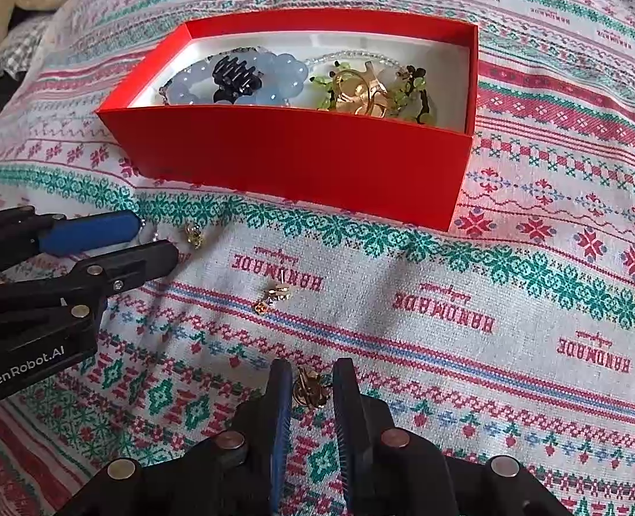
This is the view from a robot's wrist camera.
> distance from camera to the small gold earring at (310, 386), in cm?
12.9 cm
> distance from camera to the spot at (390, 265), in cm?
14.3 cm
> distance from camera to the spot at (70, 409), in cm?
12.9 cm
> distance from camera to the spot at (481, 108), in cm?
18.7 cm
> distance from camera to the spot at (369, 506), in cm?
6.0 cm
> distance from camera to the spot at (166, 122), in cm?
14.7 cm
